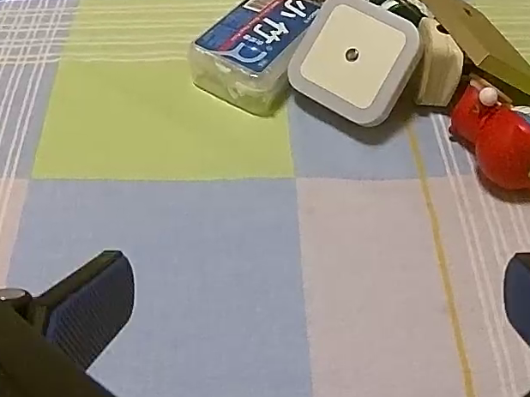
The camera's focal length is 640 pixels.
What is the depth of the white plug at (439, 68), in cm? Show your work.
Actual size ≈ 4.6 cm
Opposite edges: (435, 109), (443, 32)
Apparent size = sqrt((443 - 435)^2 + (109 - 32)^2) = 77 px
Distance from the camera = focal length * actual size / apparent size = 640 * 4.6 / 77 = 38.2 cm
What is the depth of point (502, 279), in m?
0.307
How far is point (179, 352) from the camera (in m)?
0.271
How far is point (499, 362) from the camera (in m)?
0.275
